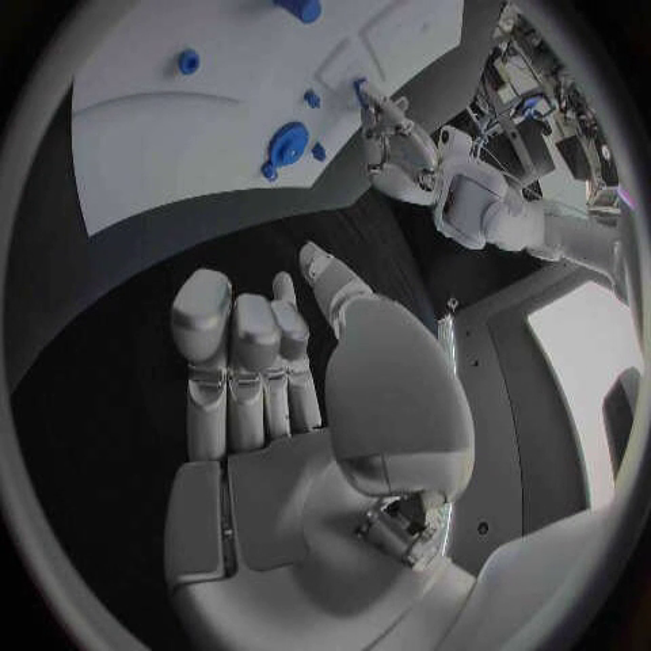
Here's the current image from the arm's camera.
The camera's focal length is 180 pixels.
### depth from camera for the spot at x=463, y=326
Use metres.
About 2.118 m

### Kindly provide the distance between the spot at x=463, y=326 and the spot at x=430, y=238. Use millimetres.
About 1102 mm

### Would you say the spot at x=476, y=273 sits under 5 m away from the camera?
Yep

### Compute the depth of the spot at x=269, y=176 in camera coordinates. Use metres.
About 0.217 m

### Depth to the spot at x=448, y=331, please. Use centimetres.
About 231.6 cm

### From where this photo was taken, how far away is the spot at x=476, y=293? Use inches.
About 82.5 in

